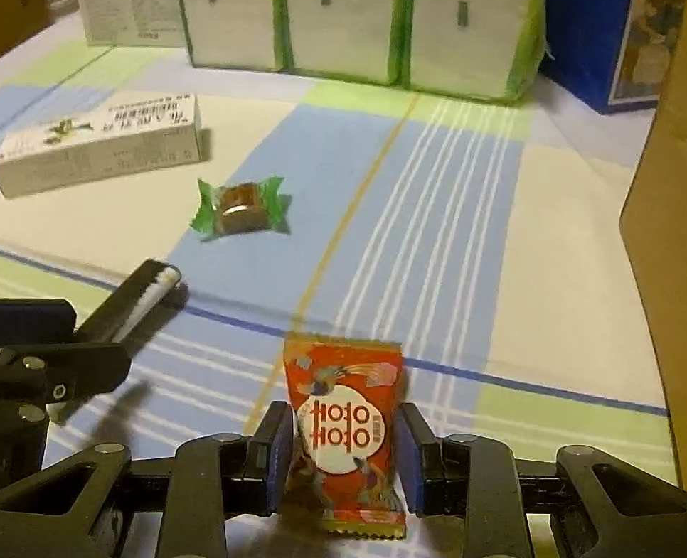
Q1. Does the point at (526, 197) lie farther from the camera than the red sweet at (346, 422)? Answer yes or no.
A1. Yes

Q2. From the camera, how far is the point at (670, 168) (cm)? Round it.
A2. The point at (670, 168) sits about 19 centimetres away.

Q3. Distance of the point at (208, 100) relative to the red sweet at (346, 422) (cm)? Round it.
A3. Looks like 28 centimetres.

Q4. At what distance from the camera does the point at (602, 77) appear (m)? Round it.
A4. 0.32 metres, roughly.

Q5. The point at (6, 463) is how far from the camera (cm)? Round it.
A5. 9 centimetres, roughly.

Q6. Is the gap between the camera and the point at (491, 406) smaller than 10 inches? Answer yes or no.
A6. Yes

